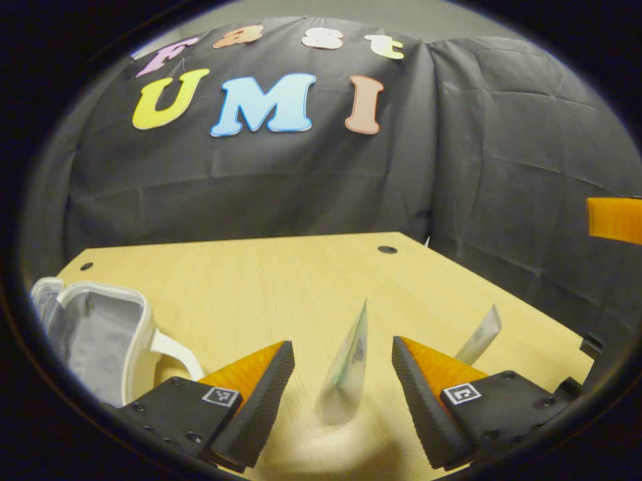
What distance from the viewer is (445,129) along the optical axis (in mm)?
663

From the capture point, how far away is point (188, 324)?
252 millimetres

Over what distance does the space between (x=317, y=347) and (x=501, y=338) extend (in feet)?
0.967

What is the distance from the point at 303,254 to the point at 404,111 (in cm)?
78.4

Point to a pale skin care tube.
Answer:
(347, 364)

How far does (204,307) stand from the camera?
11.65 inches

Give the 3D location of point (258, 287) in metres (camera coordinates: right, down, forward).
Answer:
(-0.116, 0.097, 0.369)

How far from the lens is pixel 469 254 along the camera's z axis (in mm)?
623

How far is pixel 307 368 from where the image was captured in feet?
0.672

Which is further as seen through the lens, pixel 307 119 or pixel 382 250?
pixel 307 119

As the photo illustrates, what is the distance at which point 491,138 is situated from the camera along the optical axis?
47.0 centimetres

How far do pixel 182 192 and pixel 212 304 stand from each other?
0.585m

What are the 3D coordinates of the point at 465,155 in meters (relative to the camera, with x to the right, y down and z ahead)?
(0.536, -0.374, 0.602)

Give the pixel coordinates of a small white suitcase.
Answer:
[141,321]

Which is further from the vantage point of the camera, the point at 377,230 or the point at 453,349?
the point at 377,230

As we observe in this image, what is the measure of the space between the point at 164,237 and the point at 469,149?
4.078ft

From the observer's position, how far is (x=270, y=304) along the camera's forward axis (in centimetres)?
32.5

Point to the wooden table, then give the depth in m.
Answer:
(288,280), 0.398 m

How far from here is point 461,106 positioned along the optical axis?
0.546 m

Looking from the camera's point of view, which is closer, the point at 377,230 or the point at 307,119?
the point at 307,119
